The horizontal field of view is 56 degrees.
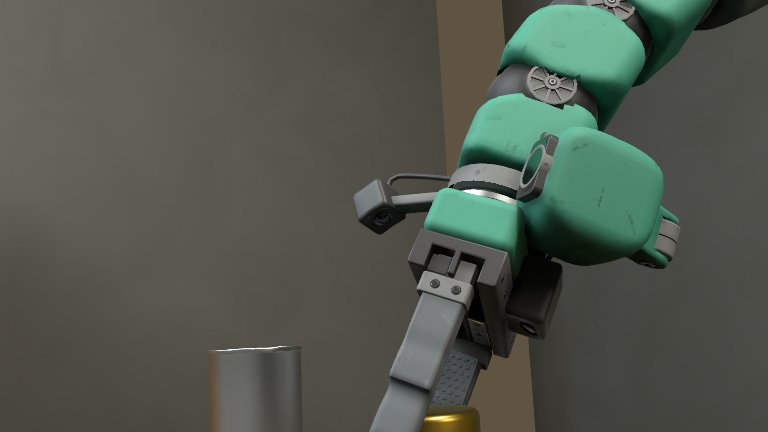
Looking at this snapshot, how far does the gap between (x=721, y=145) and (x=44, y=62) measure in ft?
7.974

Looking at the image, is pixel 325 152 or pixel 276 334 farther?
pixel 325 152

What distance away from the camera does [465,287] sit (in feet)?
1.147

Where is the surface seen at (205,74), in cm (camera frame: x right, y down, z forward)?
(-65.7, -52.1, 267.1)

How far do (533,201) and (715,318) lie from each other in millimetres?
2679

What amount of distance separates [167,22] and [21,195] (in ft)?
2.642

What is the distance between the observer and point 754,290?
2.602 meters

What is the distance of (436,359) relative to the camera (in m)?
0.337

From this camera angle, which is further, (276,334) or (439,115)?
(439,115)

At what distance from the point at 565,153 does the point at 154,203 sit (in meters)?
2.322

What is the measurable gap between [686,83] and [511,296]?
280.6cm

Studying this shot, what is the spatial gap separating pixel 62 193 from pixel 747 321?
2413 mm

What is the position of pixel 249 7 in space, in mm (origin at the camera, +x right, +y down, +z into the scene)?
(-520, -806, 2807)

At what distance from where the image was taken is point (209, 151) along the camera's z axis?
8.628ft

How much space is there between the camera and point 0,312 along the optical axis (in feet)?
7.253

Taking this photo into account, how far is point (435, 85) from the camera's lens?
3205 mm

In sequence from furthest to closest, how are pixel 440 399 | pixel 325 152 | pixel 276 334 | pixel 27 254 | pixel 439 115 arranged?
pixel 439 115 > pixel 325 152 > pixel 276 334 > pixel 27 254 > pixel 440 399

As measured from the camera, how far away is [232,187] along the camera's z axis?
104.39 inches

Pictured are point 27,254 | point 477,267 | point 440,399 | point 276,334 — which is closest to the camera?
point 477,267

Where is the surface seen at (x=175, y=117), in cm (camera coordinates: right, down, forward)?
(-74.3, -35.1, 258.7)

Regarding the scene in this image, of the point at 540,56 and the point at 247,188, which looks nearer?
the point at 540,56

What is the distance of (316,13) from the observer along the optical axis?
2956mm

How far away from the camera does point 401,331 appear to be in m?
2.911
